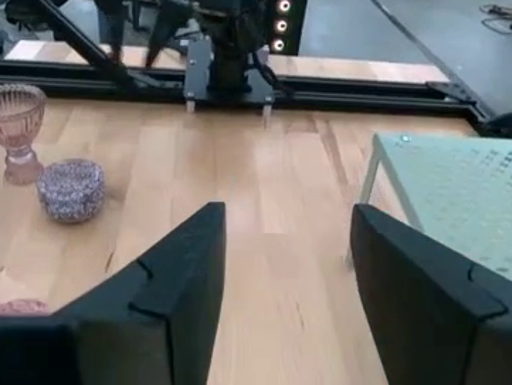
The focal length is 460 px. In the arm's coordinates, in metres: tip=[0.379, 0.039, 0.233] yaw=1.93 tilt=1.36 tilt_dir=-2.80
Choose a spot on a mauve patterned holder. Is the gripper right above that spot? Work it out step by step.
Mauve patterned holder: pixel (71, 182)
Where the gripper would land: below the image
Offset right in the image ≈ -0.164 m
Offset up in the image ≈ 0.264 m
Image right, in the arm's axes = (cos(yaw), sin(yaw)) = (cos(1.93), sin(1.93)) = (-0.352, 0.936)
Image up, in the arm's axes = (-sin(yaw), cos(yaw)) = (-0.936, -0.352)
Move = offset right · image right + offset up · image up = -0.164 · (-0.352, 0.936) + 0.264 · (-0.936, -0.352) = (-0.189, -0.246) m
Goal = tip + move = (0.379, 0.039) + (-0.189, -0.246) = (0.190, -0.207) m
Length of the move = √((-0.189)² + (-0.246)²) = 0.310 m
Lined up (within 0.02 m)? 0.310 ≥ 0.02, so no
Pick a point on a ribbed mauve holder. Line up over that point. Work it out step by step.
Ribbed mauve holder: pixel (4, 105)
Where the gripper would land: below the image
Offset right in the image ≈ -0.245 m
Offset up in the image ≈ 0.328 m
Image right, in the arm's axes = (cos(yaw), sin(yaw)) = (cos(1.93), sin(1.93)) = (-0.352, 0.936)
Image up, in the arm's axes = (-sin(yaw), cos(yaw)) = (-0.936, -0.352)
Move = offset right · image right + offset up · image up = -0.245 · (-0.352, 0.936) + 0.328 · (-0.936, -0.352) = (-0.221, -0.345) m
Goal = tip + move = (0.379, 0.039) + (-0.221, -0.345) = (0.158, -0.306) m
Length of the move = √((-0.221)² + (-0.345)²) = 0.410 m
Lined up before the move (within 0.02 m)? 0.410 ≥ 0.02, so no
